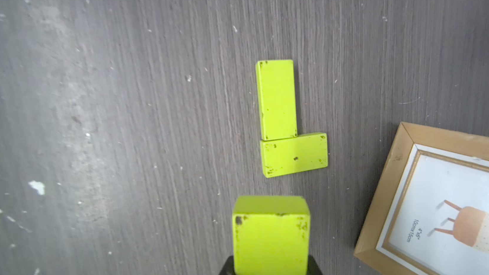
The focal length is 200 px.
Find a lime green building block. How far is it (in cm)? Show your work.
Pixel: (270, 220)
Endpoints: (234, 262), (307, 262)
Size in pixels = 307 − 234 = 73 px
True size ≈ 2.9 cm
Distance = focal length × true size / size in pixels = 200 × 2.9 / 73 = 7.9 cm
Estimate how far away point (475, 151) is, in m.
0.16
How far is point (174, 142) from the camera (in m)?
0.16
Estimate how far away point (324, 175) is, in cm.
19.8
